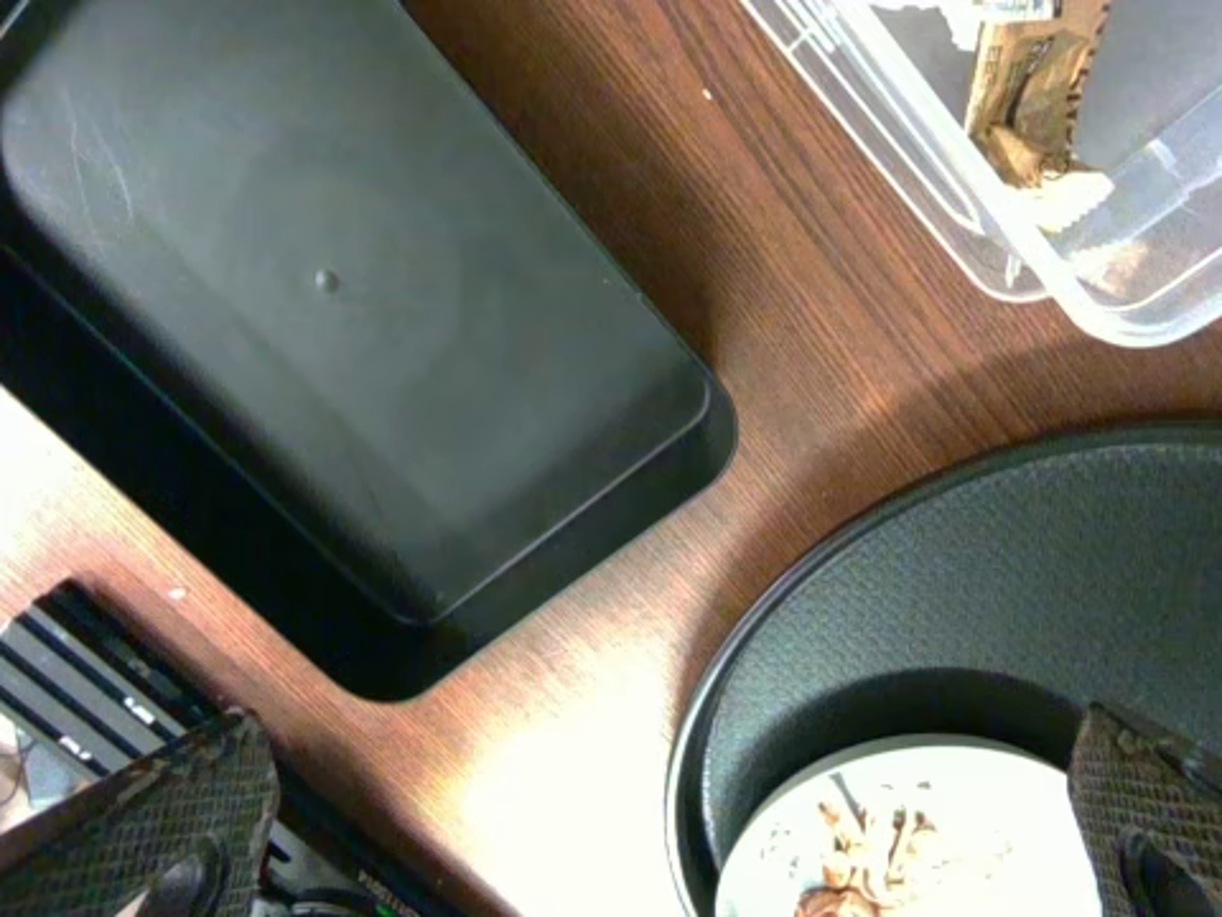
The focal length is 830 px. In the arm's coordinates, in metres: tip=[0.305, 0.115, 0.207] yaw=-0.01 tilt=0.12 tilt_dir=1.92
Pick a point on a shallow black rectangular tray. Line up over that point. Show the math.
Shallow black rectangular tray: pixel (215, 217)
Where the gripper would land: (697, 357)
Error right in the image ≈ -0.172 m
Error up in the image ≈ 0.043 m
Image right, in the arm's axes = (cos(yaw), sin(yaw)) = (cos(-0.01), sin(-0.01)) = (1.000, -0.010)
Image up, in the arm's axes = (-sin(yaw), cos(yaw)) = (0.010, 1.000)
Move = error right · image right + error up · image up = -0.172 · (1.000, -0.010) + 0.043 · (0.010, 1.000) = (-0.172, 0.045) m
New position = tip + move = (0.305, 0.115) + (-0.172, 0.045) = (0.133, 0.160) m
Distance to move = √((-0.172)² + 0.045²) = 0.178 m
Lined up already (within 0.02 m)? 0.178 ≥ 0.02, so no
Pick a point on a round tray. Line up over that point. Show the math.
Round tray: pixel (1205, 574)
Where the gripper would land: (697, 357)
Error right in the image ≈ 0.201 m
Error up in the image ≈ -0.084 m
Image right, in the arm's axes = (cos(yaw), sin(yaw)) = (cos(-0.01), sin(-0.01)) = (1.000, -0.010)
Image up, in the arm's axes = (-sin(yaw), cos(yaw)) = (0.010, 1.000)
Move = error right · image right + error up · image up = 0.201 · (1.000, -0.010) + (-0.084) · (0.010, 1.000) = (0.200, -0.086) m
New position = tip + move = (0.305, 0.115) + (0.200, -0.086) = (0.505, 0.029) m
Distance to move = √(0.200² + (-0.086)²) = 0.218 m
Lined up already (within 0.02 m)? 0.218 ≥ 0.02, so no
